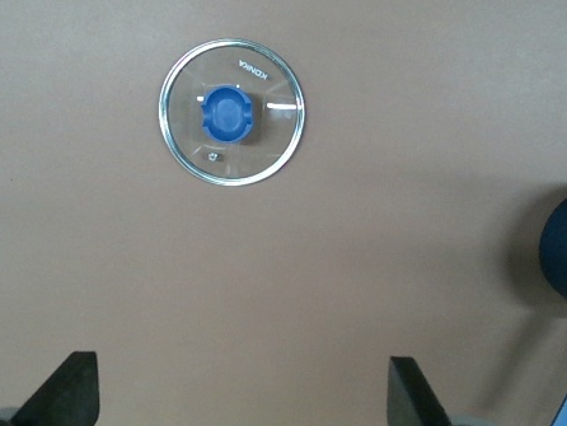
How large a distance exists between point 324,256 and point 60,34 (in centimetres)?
41.6

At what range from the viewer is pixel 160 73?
57.7cm

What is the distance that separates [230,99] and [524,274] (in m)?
0.42

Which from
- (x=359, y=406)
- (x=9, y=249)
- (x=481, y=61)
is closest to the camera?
(x=481, y=61)

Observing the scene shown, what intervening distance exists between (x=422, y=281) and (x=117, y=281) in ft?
1.29

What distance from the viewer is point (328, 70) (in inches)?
22.63

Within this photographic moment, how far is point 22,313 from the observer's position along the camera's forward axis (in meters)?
0.65

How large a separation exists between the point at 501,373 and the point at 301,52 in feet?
1.60

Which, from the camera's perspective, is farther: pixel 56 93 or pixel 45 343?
pixel 45 343

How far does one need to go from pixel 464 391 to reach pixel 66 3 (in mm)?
699

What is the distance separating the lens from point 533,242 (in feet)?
2.03

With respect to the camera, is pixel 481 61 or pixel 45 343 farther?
pixel 45 343

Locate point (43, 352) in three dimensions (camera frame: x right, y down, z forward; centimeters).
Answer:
(-32.5, 18.9, 66.3)

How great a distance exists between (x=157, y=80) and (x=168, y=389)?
16.10 inches

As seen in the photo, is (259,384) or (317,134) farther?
(259,384)

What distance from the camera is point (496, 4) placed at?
555mm

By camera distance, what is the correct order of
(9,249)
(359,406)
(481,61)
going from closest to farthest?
(481,61) → (9,249) → (359,406)

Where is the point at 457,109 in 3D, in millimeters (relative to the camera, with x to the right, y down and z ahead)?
(205, -122, 583)

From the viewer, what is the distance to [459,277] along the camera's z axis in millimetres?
631

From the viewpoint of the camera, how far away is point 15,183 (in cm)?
61.0

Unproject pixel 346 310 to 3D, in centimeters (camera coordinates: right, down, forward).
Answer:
(8.1, 12.6, 64.3)

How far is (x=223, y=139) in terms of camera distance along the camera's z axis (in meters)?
0.54

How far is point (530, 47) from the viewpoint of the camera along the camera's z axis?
0.57 metres
